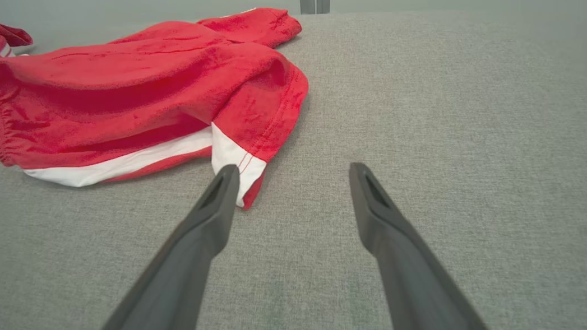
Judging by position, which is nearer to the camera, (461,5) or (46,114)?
(46,114)

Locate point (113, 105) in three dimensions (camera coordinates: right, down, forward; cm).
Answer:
(-15.6, -5.2, 23.0)

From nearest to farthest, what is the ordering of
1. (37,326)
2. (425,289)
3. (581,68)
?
(425,289) < (37,326) < (581,68)

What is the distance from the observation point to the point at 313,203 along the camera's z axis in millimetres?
208

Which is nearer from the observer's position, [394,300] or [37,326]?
[394,300]

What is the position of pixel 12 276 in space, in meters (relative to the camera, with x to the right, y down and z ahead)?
(-0.215, 0.086, 0.199)

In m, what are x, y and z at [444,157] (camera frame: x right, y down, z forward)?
(0.121, -0.006, 0.225)

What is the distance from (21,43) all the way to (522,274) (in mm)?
674

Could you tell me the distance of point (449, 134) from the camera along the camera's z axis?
0.780 feet

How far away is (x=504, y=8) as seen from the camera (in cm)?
62.5

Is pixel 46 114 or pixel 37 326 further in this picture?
pixel 46 114

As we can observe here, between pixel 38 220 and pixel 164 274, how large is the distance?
0.791 ft

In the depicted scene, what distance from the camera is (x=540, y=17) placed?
360 mm

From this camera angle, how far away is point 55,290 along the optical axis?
0.631 feet

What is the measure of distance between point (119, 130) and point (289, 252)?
0.17 m

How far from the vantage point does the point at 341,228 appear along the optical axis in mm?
198

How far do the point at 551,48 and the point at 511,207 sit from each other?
0.812ft

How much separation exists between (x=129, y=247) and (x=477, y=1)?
831 millimetres

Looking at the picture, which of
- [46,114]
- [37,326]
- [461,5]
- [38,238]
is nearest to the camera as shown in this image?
[37,326]

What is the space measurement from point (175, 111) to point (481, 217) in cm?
24.0

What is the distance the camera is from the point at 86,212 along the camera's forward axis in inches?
8.61

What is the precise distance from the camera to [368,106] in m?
0.26

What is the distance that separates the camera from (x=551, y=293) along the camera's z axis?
0.561 ft
